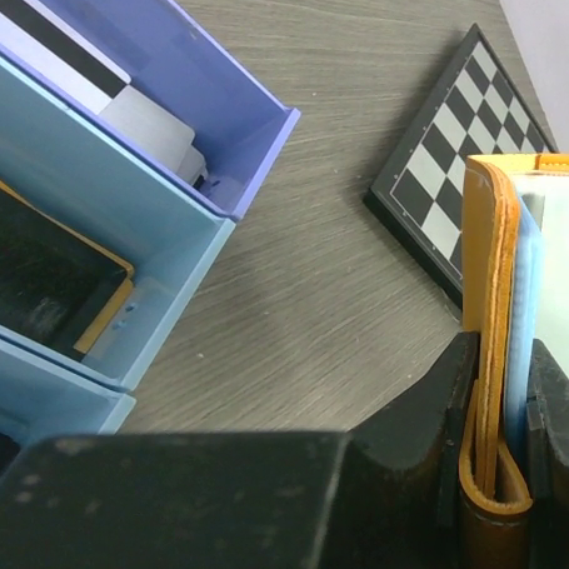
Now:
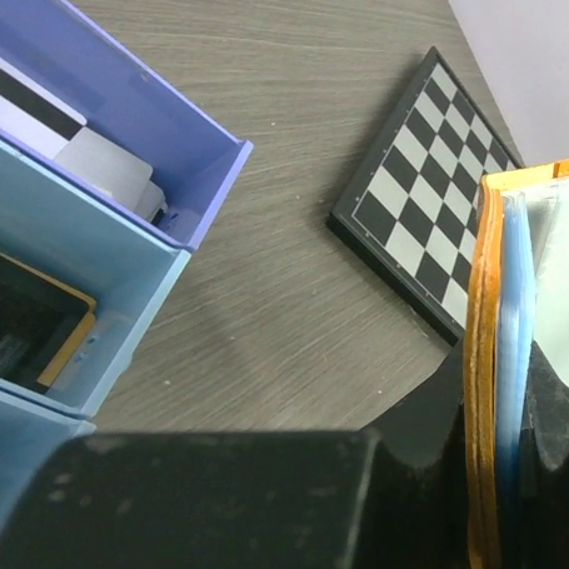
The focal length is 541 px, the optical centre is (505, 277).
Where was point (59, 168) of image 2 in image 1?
[107, 125]
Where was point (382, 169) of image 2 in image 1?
[421, 147]
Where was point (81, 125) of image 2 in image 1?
[125, 83]
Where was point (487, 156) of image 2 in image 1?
[523, 140]
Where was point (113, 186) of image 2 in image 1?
[155, 149]
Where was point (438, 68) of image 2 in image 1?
[479, 46]
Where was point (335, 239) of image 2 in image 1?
[371, 216]
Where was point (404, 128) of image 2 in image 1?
[444, 106]
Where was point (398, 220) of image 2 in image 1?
[435, 201]
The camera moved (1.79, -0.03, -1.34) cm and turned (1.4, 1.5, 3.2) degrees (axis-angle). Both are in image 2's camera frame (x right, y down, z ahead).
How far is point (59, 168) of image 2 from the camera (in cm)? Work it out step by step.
Match in image 1: (107, 125)
Lens distortion: too large to triangulate
Estimated depth: about 19.7 cm
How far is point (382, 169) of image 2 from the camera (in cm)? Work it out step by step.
Match in image 1: (421, 147)
Lens distortion: small
With the camera's turn undone = (421, 147) rotated by (-1.4, -1.5, -3.2) degrees = (400, 166)
Shift in x = 400 - 382 = 18 px
Pixels from centre = 400 - 505 = -105 px
Depth = (focal length * move right - pixels from centre * move ahead) / shift = (541 * 1.79 - (-105) * (-1.34)) / 18 = (968.39 - 140.7) / 18 = 827.69 / 18 = 46.0 cm
